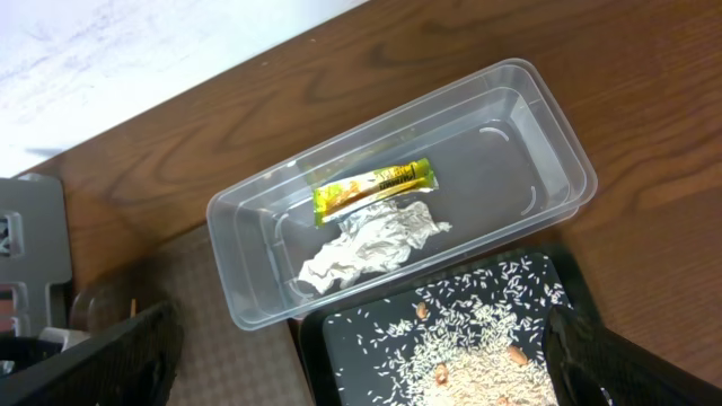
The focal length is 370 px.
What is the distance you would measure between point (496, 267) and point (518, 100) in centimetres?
16.2

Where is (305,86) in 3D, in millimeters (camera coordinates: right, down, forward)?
(-67, -148, 469)

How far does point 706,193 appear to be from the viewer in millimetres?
333

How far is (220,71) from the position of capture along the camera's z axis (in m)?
0.509

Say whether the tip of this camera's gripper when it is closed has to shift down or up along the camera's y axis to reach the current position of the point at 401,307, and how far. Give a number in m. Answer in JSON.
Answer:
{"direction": "down", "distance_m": 0.077}

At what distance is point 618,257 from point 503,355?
143 mm

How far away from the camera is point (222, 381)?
0.424 m

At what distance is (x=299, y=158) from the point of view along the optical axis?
0.370 meters

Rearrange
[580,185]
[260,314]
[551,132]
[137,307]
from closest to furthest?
[580,185] < [551,132] < [260,314] < [137,307]

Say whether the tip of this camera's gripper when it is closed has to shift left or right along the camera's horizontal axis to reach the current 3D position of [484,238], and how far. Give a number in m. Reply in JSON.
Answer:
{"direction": "right", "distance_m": 0.120}

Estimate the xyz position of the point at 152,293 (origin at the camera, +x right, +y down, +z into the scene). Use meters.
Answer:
(-0.266, 0.120, 0.472)

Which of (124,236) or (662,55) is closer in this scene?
(662,55)

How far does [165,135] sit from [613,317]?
576 mm

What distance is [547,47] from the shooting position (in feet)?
1.300

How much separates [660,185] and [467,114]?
0.631 feet

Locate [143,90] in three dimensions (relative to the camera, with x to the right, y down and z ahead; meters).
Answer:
(-0.292, -0.151, 0.496)

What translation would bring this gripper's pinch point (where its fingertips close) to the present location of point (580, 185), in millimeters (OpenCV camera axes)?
(165, -47, 174)

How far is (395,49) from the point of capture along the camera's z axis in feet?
1.456

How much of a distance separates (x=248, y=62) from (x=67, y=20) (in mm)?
196

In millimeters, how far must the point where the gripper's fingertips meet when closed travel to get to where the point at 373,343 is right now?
314

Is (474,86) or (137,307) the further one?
(137,307)

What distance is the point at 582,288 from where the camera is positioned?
1.126ft

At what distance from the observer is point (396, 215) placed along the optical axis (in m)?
0.383

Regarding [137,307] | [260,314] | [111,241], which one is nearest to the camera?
[260,314]

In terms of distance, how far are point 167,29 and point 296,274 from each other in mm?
318

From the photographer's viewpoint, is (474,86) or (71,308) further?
(71,308)

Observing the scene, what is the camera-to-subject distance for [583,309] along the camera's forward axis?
33.9cm
